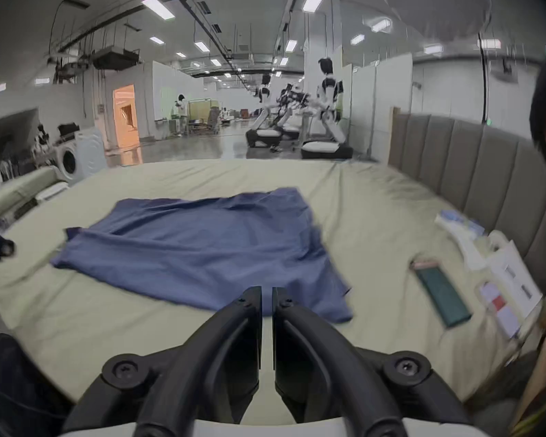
depth reading for the spot at (382, 347) - 200 mm.
point-to-point distance the spot at (368, 203)–the spot at (128, 207) - 772 mm.
depth to the spot at (368, 203) - 575 mm.
closest to lens, the spot at (129, 98) or the spot at (371, 206) - The spot at (371, 206).
real distance the spot at (371, 206) to the spot at (382, 347) - 442 mm.
range to the spot at (233, 186) - 679 mm.
distance camera to the spot at (147, 103) - 5292 mm.
